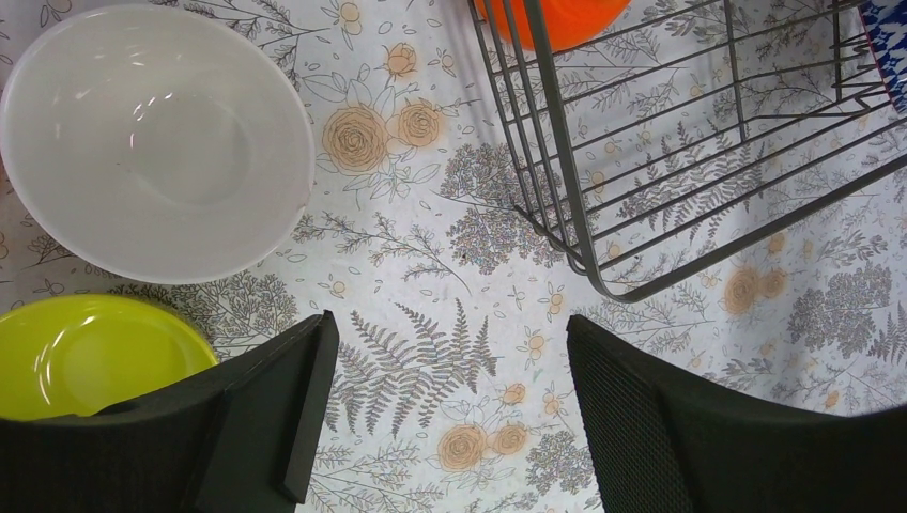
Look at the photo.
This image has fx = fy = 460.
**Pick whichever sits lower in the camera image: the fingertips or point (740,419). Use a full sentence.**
Point (740,419) is lower in the camera image.

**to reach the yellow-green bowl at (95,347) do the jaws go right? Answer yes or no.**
No.

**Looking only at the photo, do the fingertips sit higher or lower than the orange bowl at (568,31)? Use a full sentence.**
The fingertips are lower in the photo.

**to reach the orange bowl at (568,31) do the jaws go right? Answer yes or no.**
Yes.

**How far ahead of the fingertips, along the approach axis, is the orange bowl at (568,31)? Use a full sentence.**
In the pointing direction, the distance still to close between the jaws and the orange bowl at (568,31) is 16.4 centimeters.

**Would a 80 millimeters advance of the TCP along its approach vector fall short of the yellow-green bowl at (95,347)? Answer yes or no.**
No.

